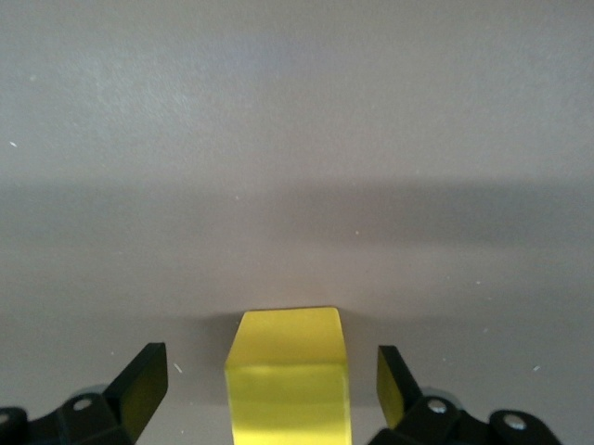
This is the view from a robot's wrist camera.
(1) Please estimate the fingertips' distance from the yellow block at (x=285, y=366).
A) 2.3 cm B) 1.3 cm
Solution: A
